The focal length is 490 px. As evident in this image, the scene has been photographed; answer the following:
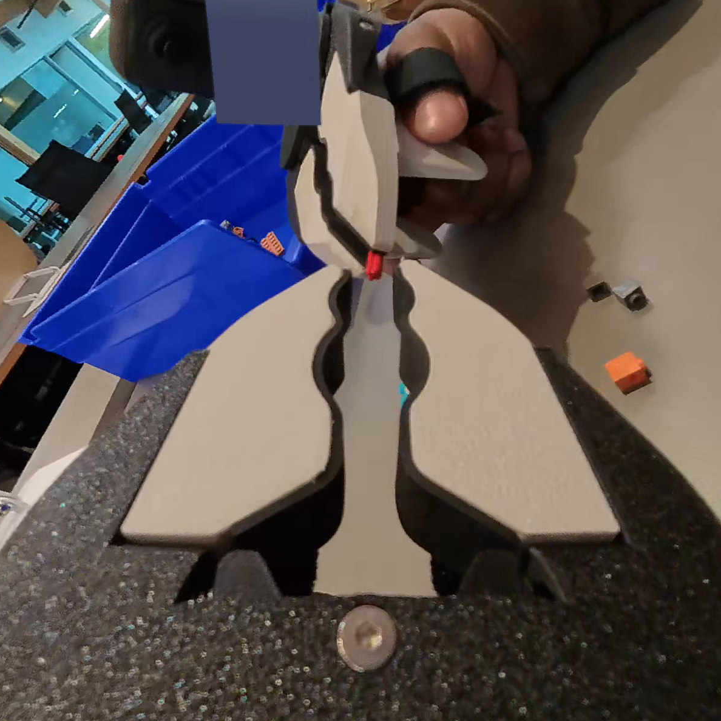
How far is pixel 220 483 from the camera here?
0.240ft

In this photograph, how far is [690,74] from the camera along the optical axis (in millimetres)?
222

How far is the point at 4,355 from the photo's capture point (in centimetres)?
159.0

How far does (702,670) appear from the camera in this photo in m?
0.054

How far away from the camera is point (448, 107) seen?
0.163 meters

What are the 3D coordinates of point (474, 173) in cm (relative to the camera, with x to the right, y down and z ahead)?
(4.2, -7.0, 16.9)

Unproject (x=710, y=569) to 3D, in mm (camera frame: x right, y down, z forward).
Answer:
(43, 24, 62)

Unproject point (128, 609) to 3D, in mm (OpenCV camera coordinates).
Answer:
(-26, 27, 60)

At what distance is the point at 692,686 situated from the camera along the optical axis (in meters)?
0.050

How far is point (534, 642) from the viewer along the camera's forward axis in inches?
2.08

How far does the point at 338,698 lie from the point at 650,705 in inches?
1.13

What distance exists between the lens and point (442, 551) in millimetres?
77

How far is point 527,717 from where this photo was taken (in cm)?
4.8
